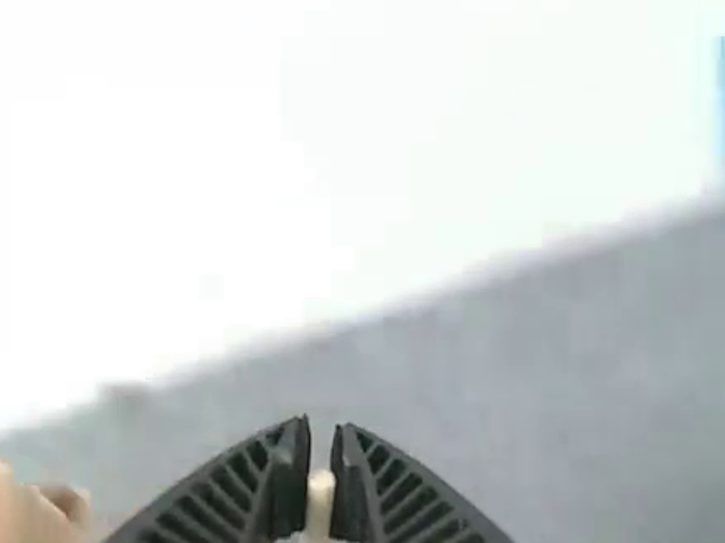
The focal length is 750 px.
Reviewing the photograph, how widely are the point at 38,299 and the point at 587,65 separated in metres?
0.374

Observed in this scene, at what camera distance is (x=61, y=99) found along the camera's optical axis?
1.364 ft

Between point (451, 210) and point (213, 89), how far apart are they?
0.171m

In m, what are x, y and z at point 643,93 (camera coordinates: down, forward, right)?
(-0.109, 0.466, 0.171)

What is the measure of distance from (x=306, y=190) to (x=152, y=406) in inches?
7.70

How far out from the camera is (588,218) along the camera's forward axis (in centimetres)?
51.8

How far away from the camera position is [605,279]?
1.574 feet

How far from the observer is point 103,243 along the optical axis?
0.471 metres

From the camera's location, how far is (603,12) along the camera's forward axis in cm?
43.2

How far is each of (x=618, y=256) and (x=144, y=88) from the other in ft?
1.016

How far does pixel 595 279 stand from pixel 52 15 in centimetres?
35.1

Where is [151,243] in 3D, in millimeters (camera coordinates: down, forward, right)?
(-18, 477, -135)

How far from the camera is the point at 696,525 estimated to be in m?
0.350

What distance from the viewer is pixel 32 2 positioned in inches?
15.18

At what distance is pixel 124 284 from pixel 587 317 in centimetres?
29.6

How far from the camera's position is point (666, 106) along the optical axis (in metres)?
0.474

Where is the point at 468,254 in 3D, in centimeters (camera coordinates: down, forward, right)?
(-1.1, 51.9, 7.3)

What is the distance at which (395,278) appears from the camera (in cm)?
52.1
